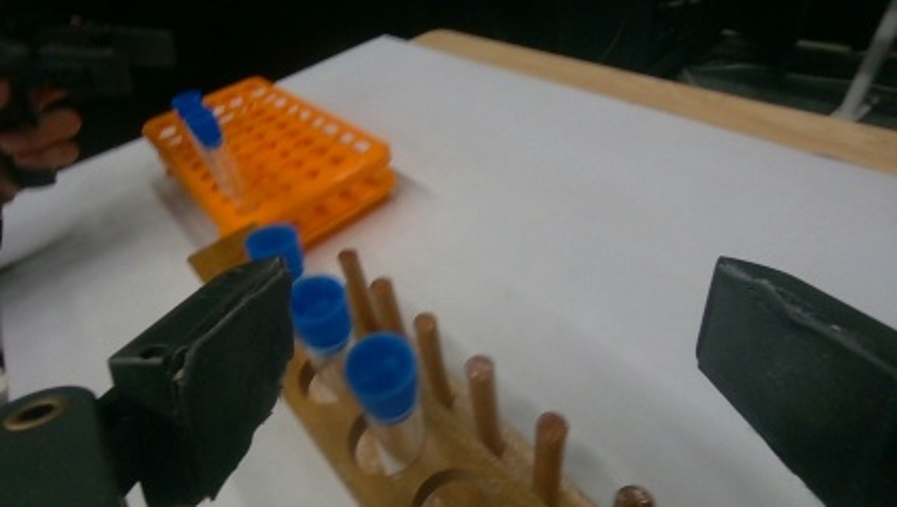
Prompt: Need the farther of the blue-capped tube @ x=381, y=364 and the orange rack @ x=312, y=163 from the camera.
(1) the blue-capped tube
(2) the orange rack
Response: 2

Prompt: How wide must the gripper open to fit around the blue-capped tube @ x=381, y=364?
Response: 1.3 cm

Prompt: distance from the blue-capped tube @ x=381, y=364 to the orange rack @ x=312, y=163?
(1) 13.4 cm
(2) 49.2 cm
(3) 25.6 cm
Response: 3

